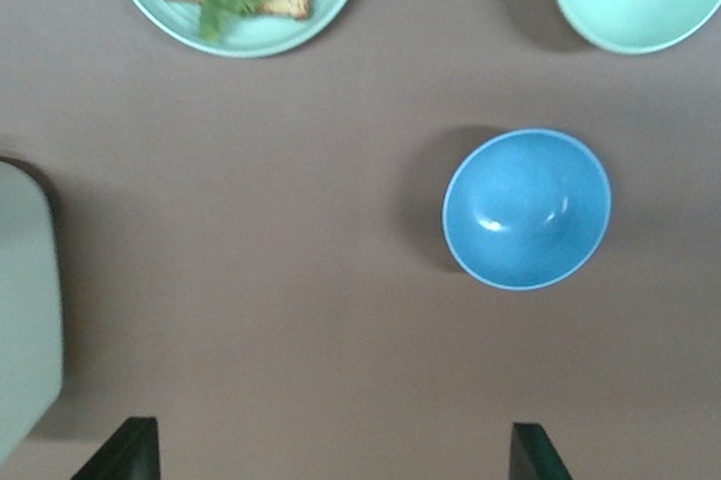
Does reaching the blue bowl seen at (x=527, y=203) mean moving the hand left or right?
Right
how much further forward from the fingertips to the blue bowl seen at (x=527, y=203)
36.5 cm
